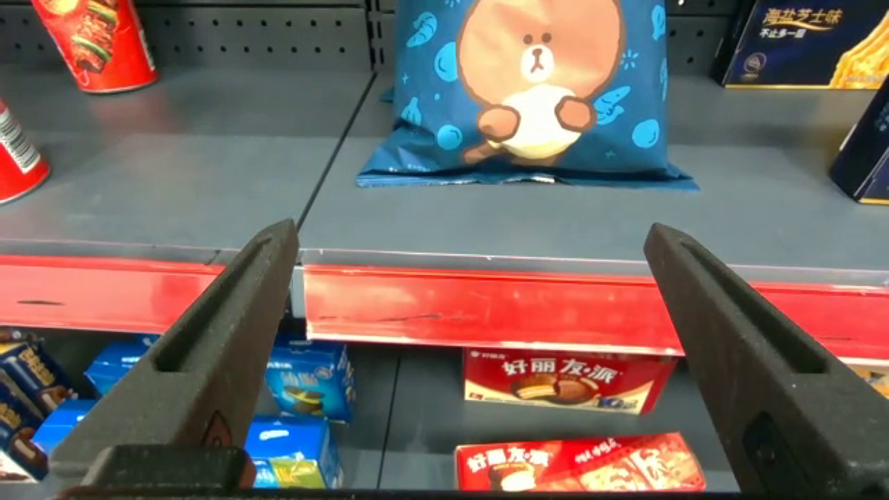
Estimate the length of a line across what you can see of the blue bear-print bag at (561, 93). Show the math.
Actual size ≈ 16.0 cm
Opposite edges: (395, 93), (666, 94)
Apparent size = √((666 − 395)² + (94 − 93)²) = 271 px
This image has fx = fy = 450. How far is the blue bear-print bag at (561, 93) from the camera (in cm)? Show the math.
Depth = focal length × actual size ÷ apparent size = 450 × 16.0 ÷ 271 = 26.6 cm
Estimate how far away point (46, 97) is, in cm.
39.4
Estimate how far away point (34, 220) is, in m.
0.260
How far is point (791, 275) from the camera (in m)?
0.225
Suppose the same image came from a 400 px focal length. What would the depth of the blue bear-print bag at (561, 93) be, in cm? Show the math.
Depth = focal length × actual size ÷ apparent size = 400 × 16.0 ÷ 271 = 23.6 cm
